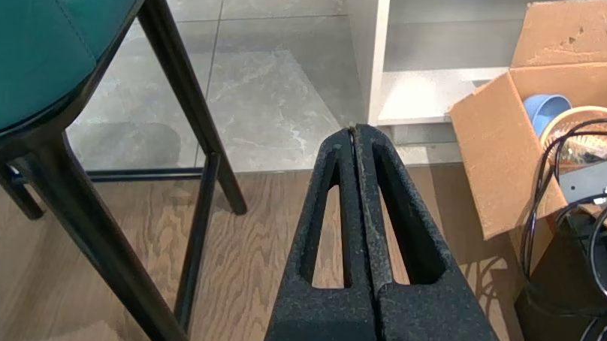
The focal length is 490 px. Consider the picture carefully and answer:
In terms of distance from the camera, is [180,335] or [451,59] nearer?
[180,335]

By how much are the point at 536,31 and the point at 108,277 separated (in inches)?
29.00

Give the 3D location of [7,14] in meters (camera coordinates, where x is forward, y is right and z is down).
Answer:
(0.257, -0.158, -0.084)

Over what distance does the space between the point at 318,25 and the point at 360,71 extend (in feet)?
1.353

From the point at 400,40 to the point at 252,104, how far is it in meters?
0.381

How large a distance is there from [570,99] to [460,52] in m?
0.268

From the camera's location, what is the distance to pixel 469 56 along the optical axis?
1.054m

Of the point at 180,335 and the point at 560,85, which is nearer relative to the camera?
the point at 180,335

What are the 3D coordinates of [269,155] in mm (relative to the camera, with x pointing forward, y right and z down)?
(1043, -74, -34)

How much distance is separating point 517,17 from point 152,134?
90.8cm

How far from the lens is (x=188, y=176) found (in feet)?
2.749

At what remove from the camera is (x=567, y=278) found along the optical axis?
617mm

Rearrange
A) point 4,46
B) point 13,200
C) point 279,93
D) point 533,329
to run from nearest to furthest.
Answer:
1. point 4,46
2. point 533,329
3. point 13,200
4. point 279,93

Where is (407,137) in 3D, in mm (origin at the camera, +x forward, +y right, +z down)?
(1039, 224, -73)

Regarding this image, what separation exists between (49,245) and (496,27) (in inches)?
42.28

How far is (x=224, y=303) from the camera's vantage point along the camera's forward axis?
0.817 meters

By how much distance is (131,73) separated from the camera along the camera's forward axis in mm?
1255

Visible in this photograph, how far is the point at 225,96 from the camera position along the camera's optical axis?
3.877 ft

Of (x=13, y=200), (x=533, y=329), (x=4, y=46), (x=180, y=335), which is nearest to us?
(x=4, y=46)

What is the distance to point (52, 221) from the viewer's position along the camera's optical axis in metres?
0.945

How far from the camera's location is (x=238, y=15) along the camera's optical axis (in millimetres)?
1427

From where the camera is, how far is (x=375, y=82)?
85.6 centimetres

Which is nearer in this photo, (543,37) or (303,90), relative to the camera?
(543,37)
